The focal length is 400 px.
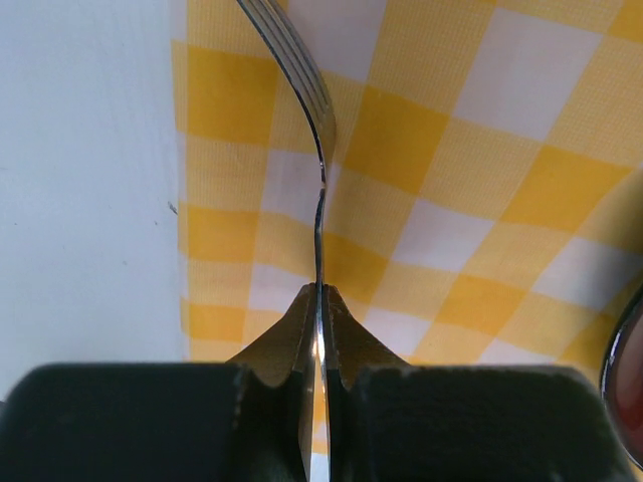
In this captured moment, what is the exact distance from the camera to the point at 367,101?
4.41 inches

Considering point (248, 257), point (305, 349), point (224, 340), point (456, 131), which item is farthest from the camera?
point (224, 340)

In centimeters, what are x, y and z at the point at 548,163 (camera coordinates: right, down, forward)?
(6.2, -2.3, 10.9)

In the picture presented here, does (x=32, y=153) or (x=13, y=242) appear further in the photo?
(x=13, y=242)

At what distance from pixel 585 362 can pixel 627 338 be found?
0.037 m

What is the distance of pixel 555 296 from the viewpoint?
13.5 centimetres

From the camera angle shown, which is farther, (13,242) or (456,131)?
(13,242)

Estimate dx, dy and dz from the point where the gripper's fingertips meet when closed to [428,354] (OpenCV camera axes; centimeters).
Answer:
(4.7, 2.9, 2.0)

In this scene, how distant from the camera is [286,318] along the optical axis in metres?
0.107

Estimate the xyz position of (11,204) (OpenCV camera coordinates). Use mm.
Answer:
(-148, -20, 184)

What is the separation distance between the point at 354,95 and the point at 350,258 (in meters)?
0.059

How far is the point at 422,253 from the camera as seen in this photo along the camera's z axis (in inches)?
5.45

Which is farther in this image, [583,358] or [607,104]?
[583,358]

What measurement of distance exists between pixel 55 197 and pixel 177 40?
10.6 cm

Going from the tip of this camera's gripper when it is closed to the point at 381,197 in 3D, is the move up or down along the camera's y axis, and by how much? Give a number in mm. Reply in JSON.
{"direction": "up", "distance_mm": 33}

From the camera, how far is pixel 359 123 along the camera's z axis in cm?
11.6

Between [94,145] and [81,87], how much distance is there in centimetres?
2.1

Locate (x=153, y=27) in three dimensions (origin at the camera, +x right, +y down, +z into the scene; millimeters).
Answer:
(-51, -66, 117)

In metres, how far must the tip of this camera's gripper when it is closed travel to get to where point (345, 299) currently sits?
0.017

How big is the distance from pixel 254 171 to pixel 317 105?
3.3 cm

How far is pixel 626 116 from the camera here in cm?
9.7

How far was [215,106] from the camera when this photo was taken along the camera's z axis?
0.392 feet

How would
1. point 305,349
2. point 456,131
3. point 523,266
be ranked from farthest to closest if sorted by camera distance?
point 523,266
point 456,131
point 305,349

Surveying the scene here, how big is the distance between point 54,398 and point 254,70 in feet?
0.336

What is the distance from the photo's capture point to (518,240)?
0.126 meters

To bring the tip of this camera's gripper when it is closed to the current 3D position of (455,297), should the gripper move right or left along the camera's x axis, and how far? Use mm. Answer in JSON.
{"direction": "right", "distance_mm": 51}

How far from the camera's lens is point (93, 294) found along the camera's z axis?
8.33 inches
